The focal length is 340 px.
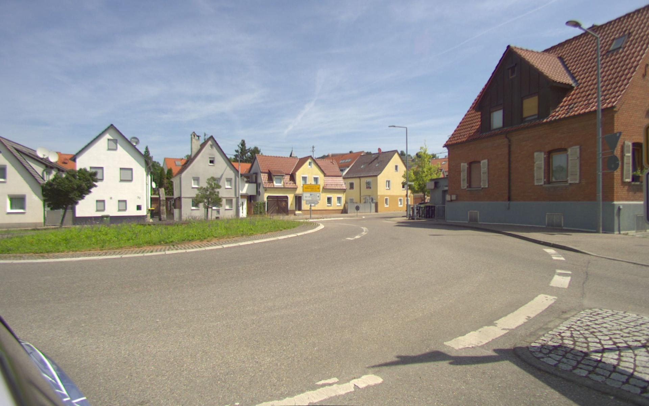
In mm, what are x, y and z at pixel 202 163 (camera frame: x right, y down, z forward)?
(-12349, -3972, 35779)

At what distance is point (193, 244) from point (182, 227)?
294 cm

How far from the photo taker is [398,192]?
5240cm

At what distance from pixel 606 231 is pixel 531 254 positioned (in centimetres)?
682

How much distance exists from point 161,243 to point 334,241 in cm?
522

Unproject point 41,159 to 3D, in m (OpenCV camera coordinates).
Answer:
(-27.84, -4.16, 33.75)

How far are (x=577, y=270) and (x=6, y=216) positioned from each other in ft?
125

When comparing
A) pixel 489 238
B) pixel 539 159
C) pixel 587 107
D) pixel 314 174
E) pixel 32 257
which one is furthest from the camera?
pixel 314 174

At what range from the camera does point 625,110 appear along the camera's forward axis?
1289 centimetres

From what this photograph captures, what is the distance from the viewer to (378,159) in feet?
173

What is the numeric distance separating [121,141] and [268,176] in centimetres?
1598

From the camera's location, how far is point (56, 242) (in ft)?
34.3

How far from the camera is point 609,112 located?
12.9m

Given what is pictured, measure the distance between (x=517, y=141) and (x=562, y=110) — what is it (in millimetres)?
2390

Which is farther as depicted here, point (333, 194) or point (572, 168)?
point (333, 194)

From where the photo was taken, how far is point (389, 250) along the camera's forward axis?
337 inches

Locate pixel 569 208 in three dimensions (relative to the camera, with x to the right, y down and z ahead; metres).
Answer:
(10.61, 0.28, 14.30)

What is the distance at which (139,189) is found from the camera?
32785mm

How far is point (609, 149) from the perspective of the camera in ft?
42.6

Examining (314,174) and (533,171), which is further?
(314,174)

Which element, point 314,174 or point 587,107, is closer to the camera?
point 587,107

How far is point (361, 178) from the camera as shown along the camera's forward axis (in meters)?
51.6

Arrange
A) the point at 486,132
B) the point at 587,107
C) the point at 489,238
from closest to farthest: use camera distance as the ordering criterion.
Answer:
the point at 489,238, the point at 587,107, the point at 486,132
